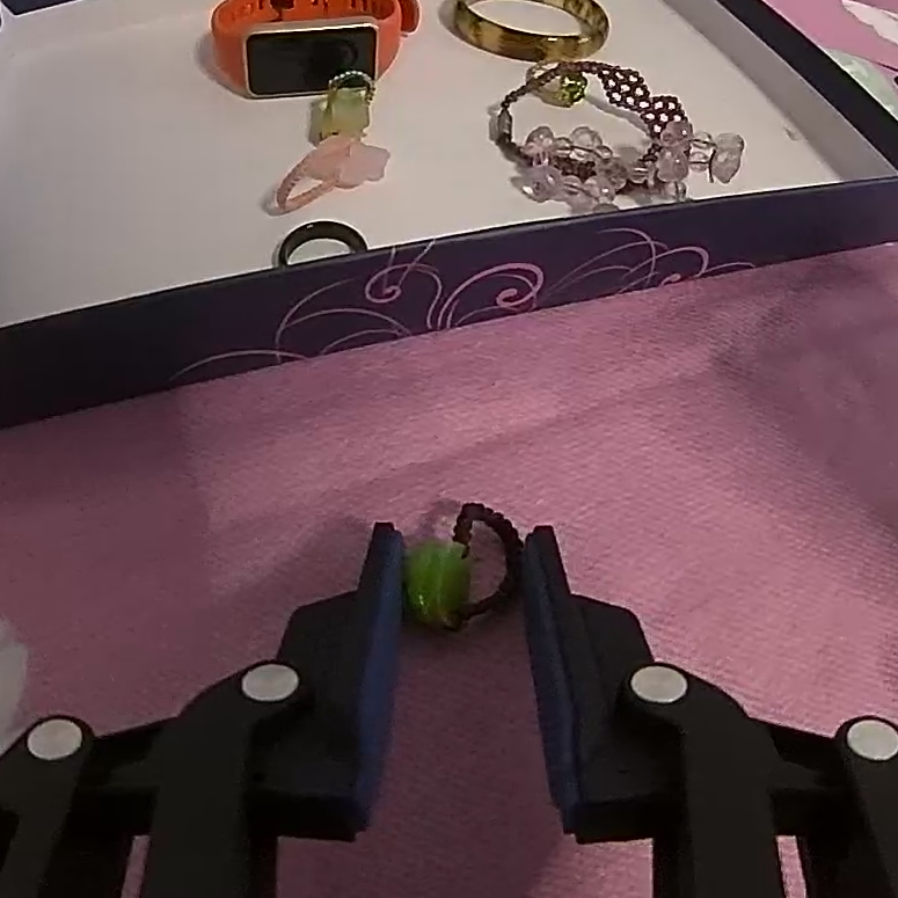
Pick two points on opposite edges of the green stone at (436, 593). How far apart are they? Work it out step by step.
Real size ≈ 1.5 cm
Edge pixels: (436, 540), (436, 626)
Apparent size = 626 - 540 = 86 px
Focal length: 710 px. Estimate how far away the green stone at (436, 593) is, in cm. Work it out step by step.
Distance = focal length · real size / apparent size = 710 · 1.5 / 86 = 12.4 cm
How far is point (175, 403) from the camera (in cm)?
14.6
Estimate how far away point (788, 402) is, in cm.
15.9
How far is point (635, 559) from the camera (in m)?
0.132
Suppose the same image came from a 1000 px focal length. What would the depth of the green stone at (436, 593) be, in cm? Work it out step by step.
Distance = focal length · real size / apparent size = 1000 · 1.5 / 86 = 17.4 cm
